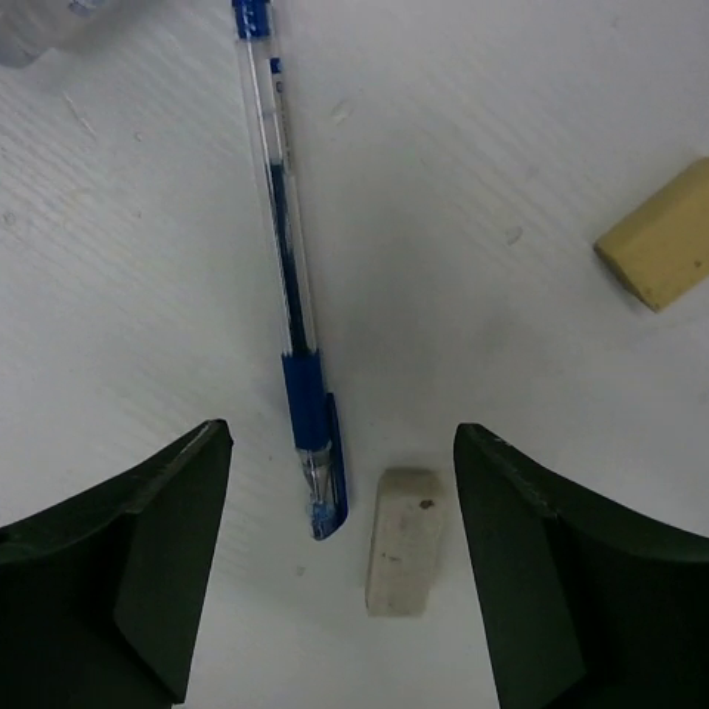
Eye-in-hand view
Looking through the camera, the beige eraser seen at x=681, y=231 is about 13 centimetres away.
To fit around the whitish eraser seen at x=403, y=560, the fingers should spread 2 centimetres.
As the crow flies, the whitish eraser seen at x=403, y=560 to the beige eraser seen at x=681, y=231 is 12 centimetres.
